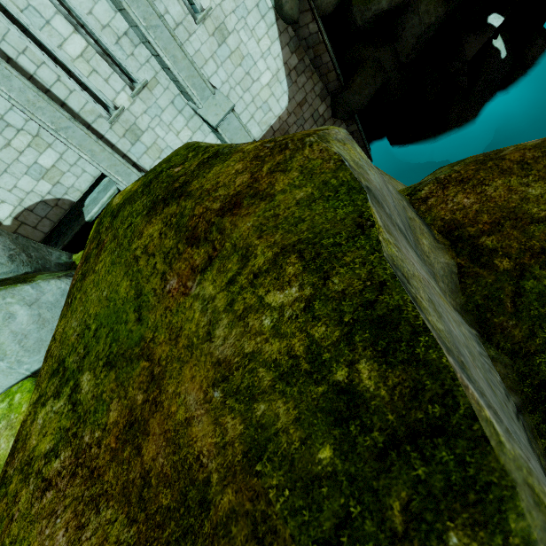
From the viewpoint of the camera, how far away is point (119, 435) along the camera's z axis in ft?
4.41

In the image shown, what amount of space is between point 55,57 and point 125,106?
5.85 feet

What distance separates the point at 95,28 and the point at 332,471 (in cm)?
915

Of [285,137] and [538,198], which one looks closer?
[285,137]

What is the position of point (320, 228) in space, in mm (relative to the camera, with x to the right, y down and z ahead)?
(208, -197, 1249)

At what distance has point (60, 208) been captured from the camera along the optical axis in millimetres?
8449

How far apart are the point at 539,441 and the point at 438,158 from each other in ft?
46.7

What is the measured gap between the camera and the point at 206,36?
25.2 ft

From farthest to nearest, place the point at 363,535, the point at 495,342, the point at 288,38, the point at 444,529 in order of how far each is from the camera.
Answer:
the point at 288,38
the point at 495,342
the point at 363,535
the point at 444,529

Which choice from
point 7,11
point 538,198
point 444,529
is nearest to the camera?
point 444,529

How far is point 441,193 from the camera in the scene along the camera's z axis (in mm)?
2316

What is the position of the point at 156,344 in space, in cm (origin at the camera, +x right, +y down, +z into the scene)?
(-60, 36, 145)

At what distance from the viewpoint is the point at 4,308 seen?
4566 millimetres

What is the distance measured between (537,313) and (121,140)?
9.10m

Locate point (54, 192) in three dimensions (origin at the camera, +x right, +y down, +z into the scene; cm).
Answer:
(-634, -233, 816)

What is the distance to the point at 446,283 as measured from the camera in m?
1.79

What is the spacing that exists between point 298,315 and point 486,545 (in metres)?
0.72

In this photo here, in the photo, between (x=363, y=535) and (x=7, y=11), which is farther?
(x=7, y=11)

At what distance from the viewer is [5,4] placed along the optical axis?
5.41m

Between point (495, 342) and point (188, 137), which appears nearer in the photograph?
point (495, 342)

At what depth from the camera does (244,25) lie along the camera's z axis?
26.6ft

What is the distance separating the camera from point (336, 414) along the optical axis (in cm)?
85

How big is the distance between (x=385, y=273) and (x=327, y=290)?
220 mm
